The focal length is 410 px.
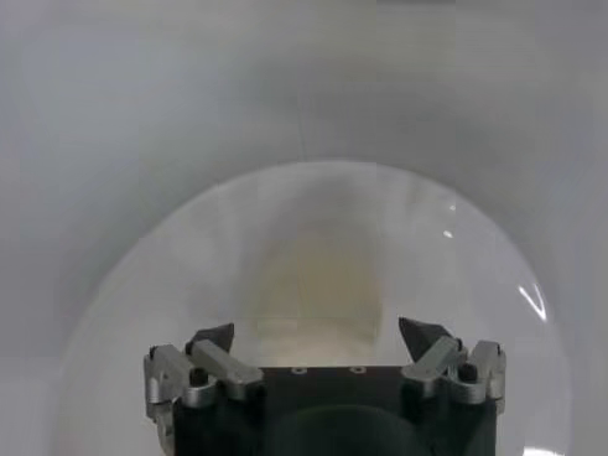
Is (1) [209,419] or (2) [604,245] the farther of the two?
(2) [604,245]

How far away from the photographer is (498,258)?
10.11 inches

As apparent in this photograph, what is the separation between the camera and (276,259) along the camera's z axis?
24.2 cm

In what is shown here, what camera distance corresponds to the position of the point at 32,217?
22.1cm

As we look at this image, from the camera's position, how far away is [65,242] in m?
0.225

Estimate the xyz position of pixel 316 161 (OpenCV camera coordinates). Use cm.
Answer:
(0.8, -4.1, 25.4)

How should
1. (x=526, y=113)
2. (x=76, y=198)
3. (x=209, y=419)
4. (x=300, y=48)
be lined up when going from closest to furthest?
(x=209, y=419) → (x=76, y=198) → (x=300, y=48) → (x=526, y=113)

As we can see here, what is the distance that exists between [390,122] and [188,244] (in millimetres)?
147

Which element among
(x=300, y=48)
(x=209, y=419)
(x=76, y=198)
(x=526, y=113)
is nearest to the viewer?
(x=209, y=419)

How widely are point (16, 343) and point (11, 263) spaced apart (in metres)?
0.044

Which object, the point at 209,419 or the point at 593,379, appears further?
the point at 593,379

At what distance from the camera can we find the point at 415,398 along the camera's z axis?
5.78 inches

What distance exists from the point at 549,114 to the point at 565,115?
0.044 ft

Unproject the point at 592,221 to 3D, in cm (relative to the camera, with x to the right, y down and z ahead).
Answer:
(20.8, -0.5, 29.6)

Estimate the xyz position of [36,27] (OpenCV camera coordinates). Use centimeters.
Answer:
(-14.6, -10.9, 22.3)

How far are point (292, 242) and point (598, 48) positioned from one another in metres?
0.264

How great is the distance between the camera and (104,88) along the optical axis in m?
0.230

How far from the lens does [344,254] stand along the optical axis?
0.250 metres

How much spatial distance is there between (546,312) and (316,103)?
0.654ft

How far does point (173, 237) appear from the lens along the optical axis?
0.217m

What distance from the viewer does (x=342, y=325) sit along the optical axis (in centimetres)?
25.3

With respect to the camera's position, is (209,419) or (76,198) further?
(76,198)

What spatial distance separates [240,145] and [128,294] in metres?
0.105
